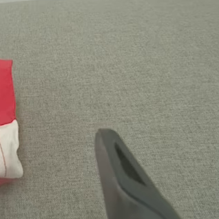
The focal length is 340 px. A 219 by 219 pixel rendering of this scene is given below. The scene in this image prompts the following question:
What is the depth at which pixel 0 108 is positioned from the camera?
19.5 centimetres

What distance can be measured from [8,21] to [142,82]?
18.6 cm

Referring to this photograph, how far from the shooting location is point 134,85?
281 mm

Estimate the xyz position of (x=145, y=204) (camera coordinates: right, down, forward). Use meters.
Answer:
(0.009, 0.023, 0.084)

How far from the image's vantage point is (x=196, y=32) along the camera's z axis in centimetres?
36.6

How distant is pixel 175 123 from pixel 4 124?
0.124 meters

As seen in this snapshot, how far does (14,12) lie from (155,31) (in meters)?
0.169

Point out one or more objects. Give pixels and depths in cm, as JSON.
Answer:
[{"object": "striped leg hem", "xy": [1, 154], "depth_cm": 17.4}]

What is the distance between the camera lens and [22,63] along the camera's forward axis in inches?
11.68

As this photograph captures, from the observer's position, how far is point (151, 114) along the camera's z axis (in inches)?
10.09

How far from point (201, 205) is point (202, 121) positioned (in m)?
0.070

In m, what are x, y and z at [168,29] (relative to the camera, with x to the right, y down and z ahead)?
(0.058, -0.081, 0.366)

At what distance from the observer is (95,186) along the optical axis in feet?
0.673

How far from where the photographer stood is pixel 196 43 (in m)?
0.345

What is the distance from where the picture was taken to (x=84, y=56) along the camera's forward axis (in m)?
0.312
